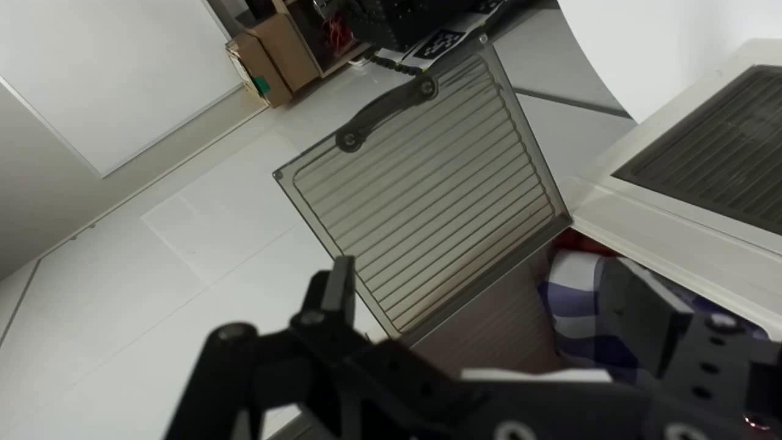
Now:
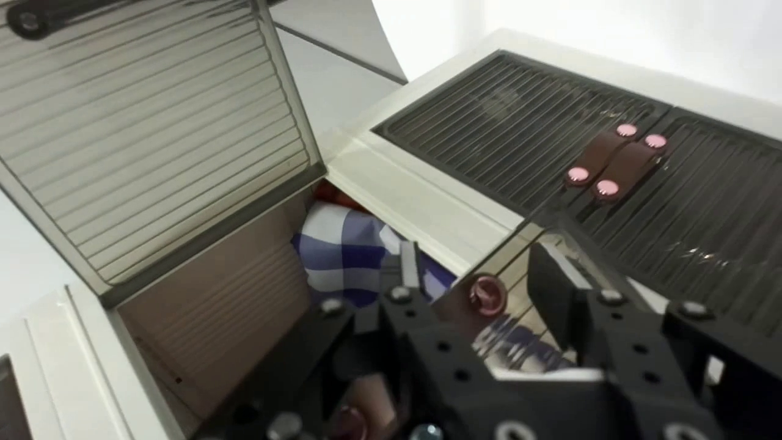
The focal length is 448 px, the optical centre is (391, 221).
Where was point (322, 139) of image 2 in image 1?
[563, 191]
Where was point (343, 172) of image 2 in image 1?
[590, 220]
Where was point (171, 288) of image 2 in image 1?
[438, 336]
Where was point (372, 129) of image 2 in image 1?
[614, 174]
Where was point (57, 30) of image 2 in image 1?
[364, 141]
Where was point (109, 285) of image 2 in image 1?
[400, 333]
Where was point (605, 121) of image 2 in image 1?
out of view
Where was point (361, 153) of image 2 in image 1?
[607, 200]
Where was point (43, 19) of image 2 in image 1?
[357, 136]
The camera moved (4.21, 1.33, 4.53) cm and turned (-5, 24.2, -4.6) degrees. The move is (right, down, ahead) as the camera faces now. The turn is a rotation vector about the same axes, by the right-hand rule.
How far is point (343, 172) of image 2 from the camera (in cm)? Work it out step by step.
Match in image 1: (590, 220)
Lens distortion: small
Corrected for the turn = (590, 220) rotated by (5, -24.2, 4.6) degrees = (390, 189)
Shift in x = 390 - 343 = 47 px
Pixels from centre = 390 - 391 = -1 px
Depth = (focal length * move right - pixels from centre * move ahead) / shift = (448 * 4.21 - (-1) * 4.53) / 47 = (1886.08 - (-4.53)) / 47 = 1890.61 / 47 = 40.2 cm
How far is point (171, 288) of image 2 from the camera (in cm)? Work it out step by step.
Match in image 1: (438, 336)
Lens distortion: small
Corrected for the turn = (438, 336) rotated by (5, -24.2, 4.6) degrees = (236, 295)
Shift in x = 236 - 171 = 65 px
Pixels from centre = 236 - 391 = -155 px
Depth = (focal length * move right - pixels from centre * move ahead) / shift = (448 * 4.21 - (-155) * 4.53) / 65 = (1886.08 - (-702.15)) / 65 = 2588.23 / 65 = 39.8 cm
